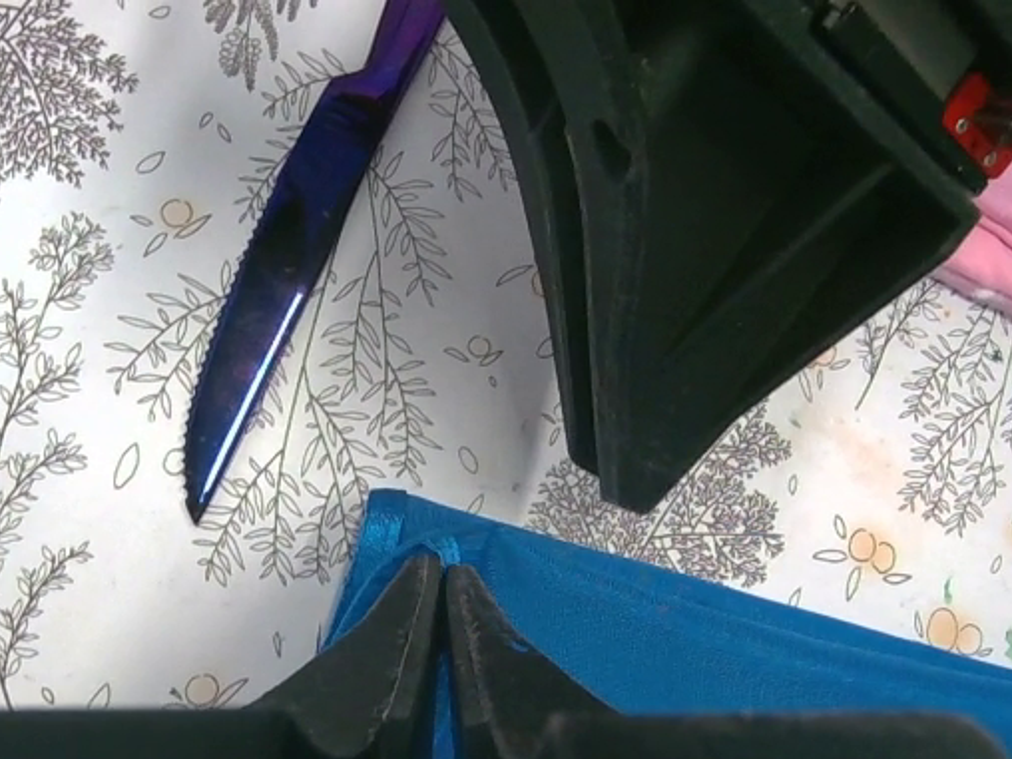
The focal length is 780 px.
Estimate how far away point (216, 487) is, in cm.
18.9
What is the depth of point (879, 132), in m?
0.112
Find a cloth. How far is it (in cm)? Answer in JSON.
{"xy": [660, 642], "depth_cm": 20.0}
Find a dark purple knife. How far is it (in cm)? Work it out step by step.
Position in the image: (297, 230)
Opposite edges: (253, 231), (323, 265)
Size in pixels = sqrt((323 - 253)**2 + (265 - 231)**2) = 78 px
Physical size ~ 1.9 cm
Distance from the camera = focal length * physical size / size in pixels = 780 * 1.9 / 78 = 19.0 cm
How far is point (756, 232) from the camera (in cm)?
13.3
